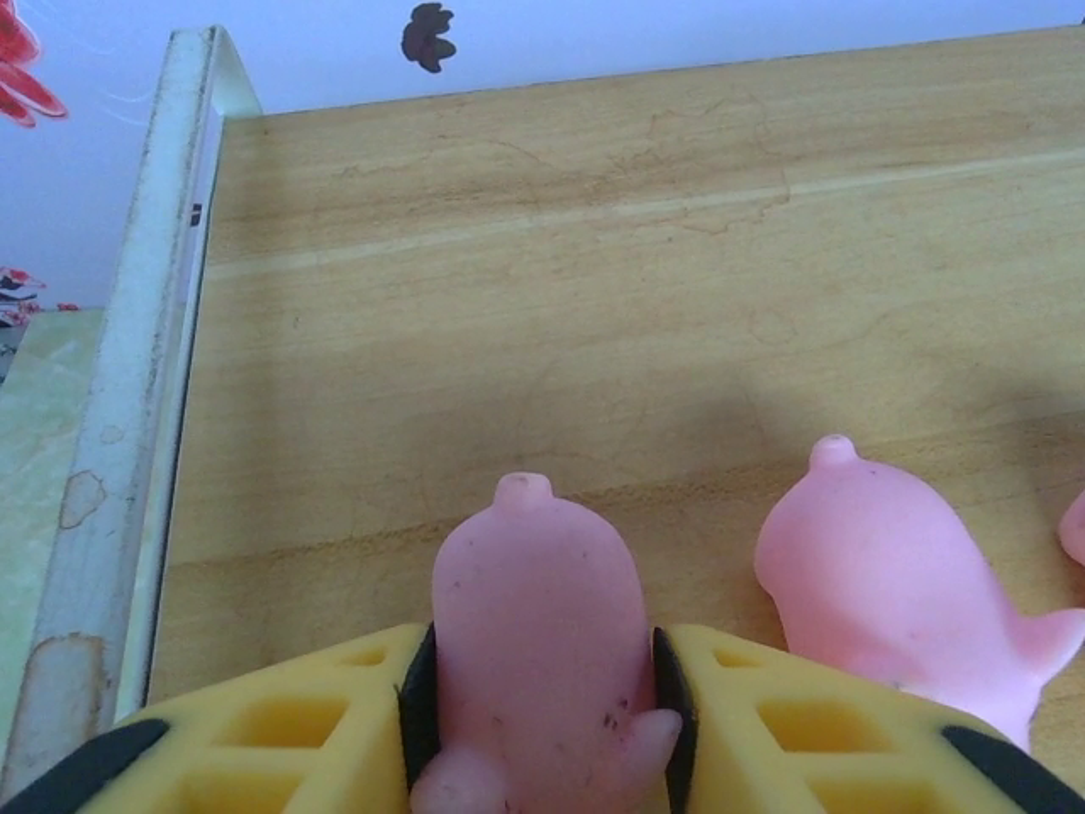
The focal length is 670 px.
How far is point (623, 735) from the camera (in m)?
0.08
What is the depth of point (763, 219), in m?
0.16
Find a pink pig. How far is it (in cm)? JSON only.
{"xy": [539, 645], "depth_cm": 8.0}
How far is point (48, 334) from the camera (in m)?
0.56
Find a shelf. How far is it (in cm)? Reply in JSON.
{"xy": [594, 255], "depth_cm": 15.2}
